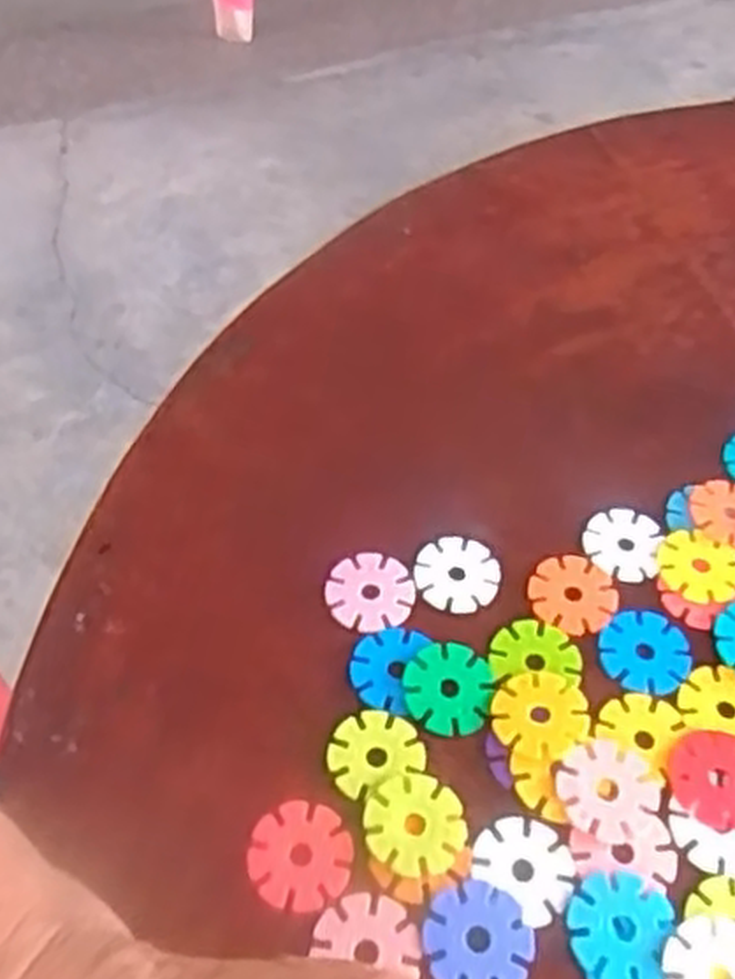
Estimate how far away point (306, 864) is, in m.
0.316
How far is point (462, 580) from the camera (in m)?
0.385
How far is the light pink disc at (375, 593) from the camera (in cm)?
38.0
